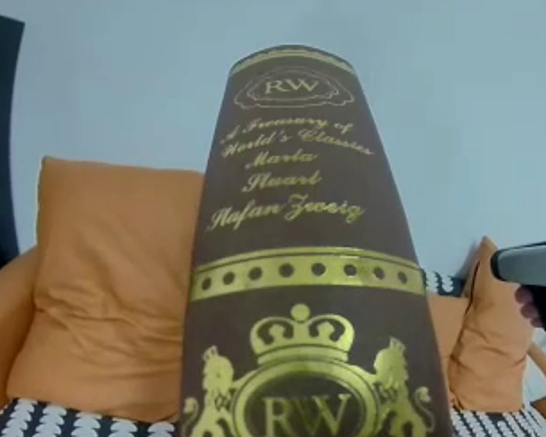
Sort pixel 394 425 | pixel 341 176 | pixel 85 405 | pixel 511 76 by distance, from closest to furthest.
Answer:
pixel 394 425, pixel 341 176, pixel 85 405, pixel 511 76

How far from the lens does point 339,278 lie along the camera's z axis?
0.06 metres

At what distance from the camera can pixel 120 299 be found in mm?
446

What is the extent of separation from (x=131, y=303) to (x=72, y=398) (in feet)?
0.65

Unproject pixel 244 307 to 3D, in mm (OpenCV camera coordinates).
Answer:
(-7, 20, 60)

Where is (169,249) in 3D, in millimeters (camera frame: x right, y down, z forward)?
(-190, 51, 488)

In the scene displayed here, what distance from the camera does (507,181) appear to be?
629 mm

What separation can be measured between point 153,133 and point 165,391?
1.729 ft

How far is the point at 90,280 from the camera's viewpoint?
44.1 centimetres

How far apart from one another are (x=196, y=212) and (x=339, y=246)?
1.577ft

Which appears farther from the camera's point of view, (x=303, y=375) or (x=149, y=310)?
(x=149, y=310)

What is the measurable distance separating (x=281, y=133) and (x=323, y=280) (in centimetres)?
5.3

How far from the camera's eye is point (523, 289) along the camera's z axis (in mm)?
168

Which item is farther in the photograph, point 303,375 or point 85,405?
point 85,405

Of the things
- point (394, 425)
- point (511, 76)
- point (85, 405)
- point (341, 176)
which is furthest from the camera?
point (511, 76)

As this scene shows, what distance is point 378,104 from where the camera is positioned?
589 millimetres

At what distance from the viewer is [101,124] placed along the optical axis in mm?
584

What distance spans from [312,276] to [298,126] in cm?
5.5

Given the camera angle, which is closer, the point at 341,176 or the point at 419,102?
the point at 341,176

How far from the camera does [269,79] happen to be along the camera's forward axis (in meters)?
0.11

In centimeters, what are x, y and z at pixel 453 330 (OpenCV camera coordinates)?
(47.5, 27.3, 56.7)

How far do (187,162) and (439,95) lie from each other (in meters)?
0.60

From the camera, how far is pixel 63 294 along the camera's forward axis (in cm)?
42.6
